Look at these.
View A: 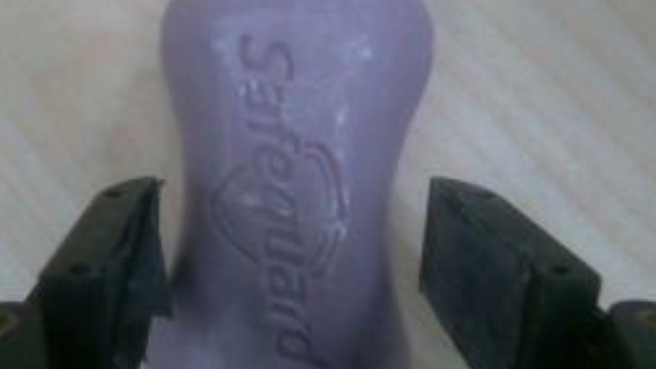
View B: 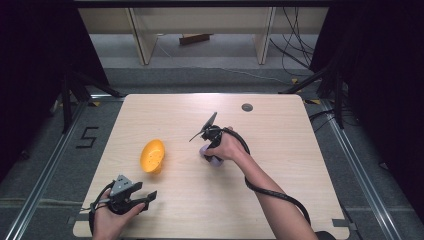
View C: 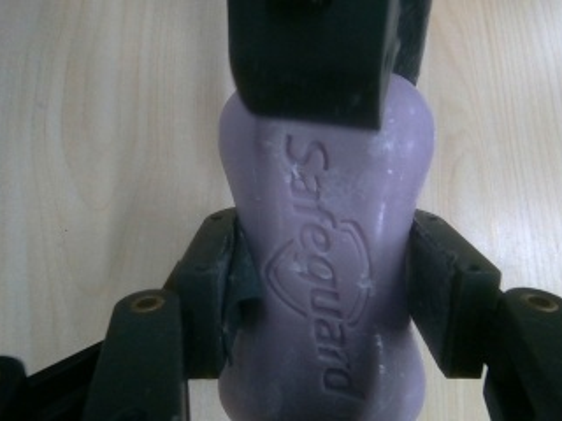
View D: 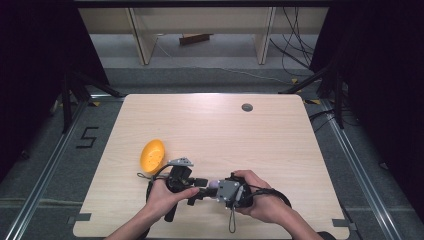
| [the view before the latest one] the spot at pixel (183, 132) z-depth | 157 mm |
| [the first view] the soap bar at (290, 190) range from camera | 85 mm |
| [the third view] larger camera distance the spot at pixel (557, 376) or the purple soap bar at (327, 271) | the purple soap bar at (327, 271) |
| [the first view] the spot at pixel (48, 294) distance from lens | 64 mm |
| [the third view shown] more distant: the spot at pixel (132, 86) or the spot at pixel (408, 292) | the spot at pixel (132, 86) |
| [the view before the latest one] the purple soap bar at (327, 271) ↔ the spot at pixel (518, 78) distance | 255 mm |
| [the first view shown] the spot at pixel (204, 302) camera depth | 87 mm |
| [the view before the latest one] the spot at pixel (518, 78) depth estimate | 254 mm |
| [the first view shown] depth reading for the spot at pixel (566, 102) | 138 mm |
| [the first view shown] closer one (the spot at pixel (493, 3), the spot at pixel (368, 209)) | the spot at pixel (368, 209) |
